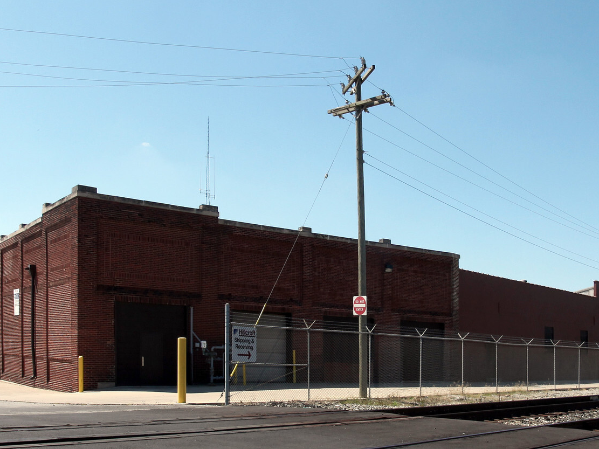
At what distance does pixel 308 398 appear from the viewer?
68.5 ft

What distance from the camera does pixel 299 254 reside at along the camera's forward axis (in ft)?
104

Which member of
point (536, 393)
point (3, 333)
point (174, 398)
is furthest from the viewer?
point (3, 333)

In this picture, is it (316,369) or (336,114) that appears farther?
(316,369)

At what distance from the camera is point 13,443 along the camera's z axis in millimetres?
10009

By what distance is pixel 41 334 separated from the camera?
28.5m

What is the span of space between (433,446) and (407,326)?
81.6ft

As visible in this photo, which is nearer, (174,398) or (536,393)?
(174,398)

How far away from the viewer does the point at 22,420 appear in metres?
13.5

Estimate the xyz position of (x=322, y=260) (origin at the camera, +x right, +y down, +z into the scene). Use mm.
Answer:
(1045, 1629, 32575)

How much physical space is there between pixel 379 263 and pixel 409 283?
230cm

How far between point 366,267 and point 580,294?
24.2 metres

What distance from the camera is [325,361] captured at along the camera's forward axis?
3225cm

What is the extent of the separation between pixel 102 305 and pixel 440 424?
14.9 m

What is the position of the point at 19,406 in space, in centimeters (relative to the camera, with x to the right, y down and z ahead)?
(-693, 451, 1825)

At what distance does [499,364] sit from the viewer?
131 ft

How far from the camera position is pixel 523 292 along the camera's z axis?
43.6m

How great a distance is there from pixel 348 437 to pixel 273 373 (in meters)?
17.8

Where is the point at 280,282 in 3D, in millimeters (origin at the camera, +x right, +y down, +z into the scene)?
(-788, 2491, 31073)

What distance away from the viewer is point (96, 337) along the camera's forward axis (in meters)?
25.5

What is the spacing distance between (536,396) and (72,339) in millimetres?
16230

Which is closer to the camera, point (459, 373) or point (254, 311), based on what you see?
point (254, 311)

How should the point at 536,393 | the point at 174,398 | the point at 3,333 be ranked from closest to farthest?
the point at 174,398
the point at 536,393
the point at 3,333
